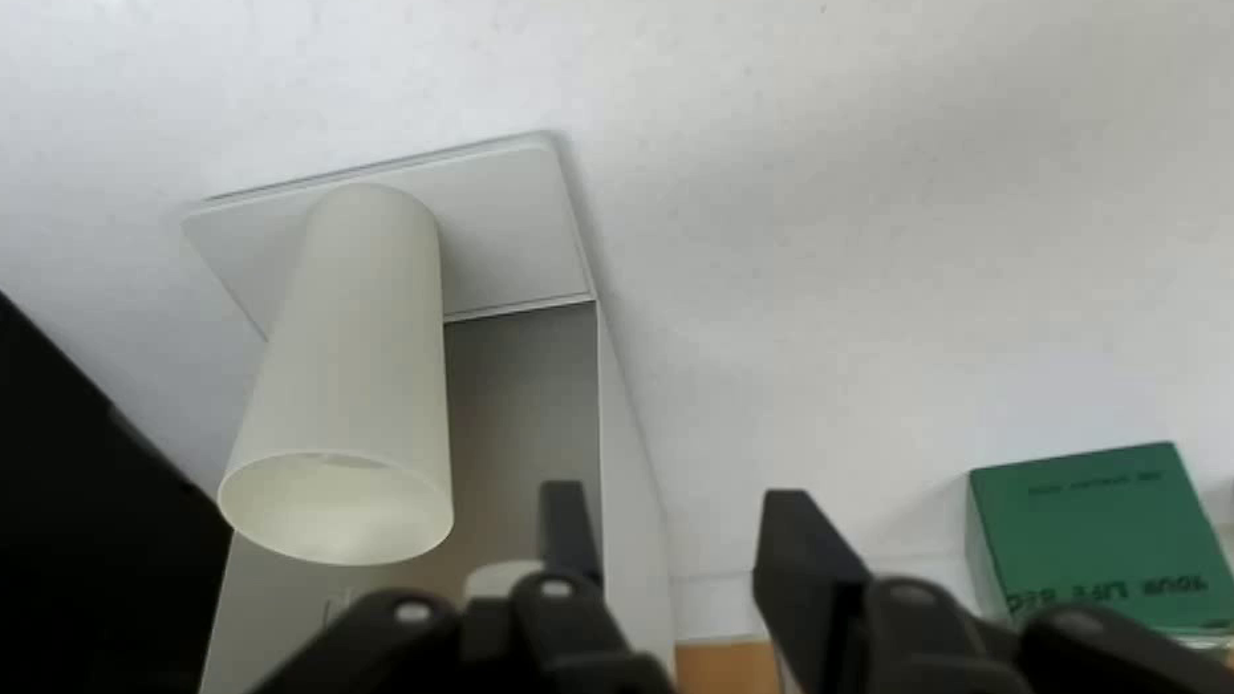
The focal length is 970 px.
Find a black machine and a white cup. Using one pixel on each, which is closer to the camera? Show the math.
Black machine: at (8, 599), depth ≈ 49.5 cm
White cup: at (352, 360), depth ≈ 36.3 cm
Compare the depths: 36.3 < 49.5
Answer: white cup
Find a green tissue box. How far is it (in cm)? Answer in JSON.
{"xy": [1109, 530], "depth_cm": 57.0}
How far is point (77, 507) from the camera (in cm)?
55.4
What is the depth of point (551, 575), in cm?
13.0
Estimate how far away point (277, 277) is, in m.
0.477
